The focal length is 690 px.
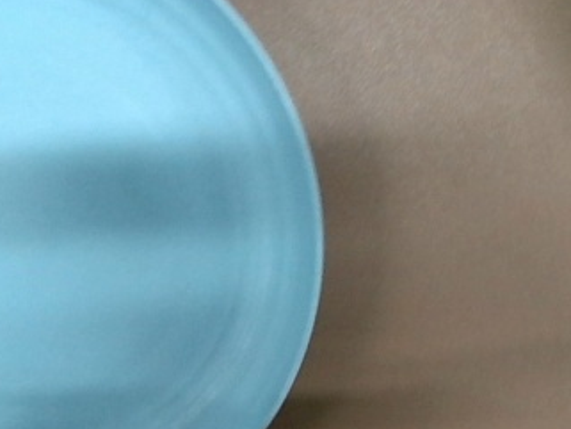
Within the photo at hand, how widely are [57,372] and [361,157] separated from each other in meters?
0.12

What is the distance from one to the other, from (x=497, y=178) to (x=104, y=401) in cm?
14.9

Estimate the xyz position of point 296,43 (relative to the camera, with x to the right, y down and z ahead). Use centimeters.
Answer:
(0.3, -5.2, 21.6)

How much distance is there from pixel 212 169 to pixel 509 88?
0.10 metres

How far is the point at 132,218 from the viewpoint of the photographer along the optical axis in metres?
0.22

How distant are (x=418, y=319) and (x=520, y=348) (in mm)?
36

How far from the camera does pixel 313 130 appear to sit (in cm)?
22.0

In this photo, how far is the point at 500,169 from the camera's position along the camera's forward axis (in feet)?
0.72

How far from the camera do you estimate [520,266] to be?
0.23 meters

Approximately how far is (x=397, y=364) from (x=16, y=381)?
0.423 ft

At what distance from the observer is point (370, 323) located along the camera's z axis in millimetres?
227

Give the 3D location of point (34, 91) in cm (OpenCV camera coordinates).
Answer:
(-7.8, -3.8, 21.7)

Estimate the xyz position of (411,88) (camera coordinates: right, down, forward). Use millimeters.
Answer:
(39, -39, 218)

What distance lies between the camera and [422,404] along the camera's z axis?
0.756 feet

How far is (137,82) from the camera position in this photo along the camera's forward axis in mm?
216

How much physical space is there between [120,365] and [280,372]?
5.5cm

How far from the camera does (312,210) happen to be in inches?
8.22

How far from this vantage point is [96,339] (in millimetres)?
226
